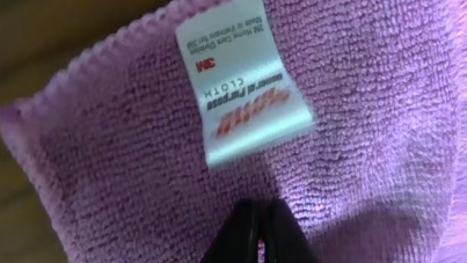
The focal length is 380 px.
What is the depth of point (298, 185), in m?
0.099
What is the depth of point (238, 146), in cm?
9.2
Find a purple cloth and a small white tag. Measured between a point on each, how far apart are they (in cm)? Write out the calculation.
Purple cloth: at (447, 15), depth ≈ 10.1 cm
Small white tag: at (254, 111), depth ≈ 9.2 cm
Difference in the image plane ≈ 5.8 cm
Depth difference = 10.1 - 9.2 = 0.9 cm
Distance = sqrt(difference in the image plane^2 + depth difference^2) = sqrt(5.8^2 + 0.9^2) = 5.9 cm
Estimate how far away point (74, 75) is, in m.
0.078
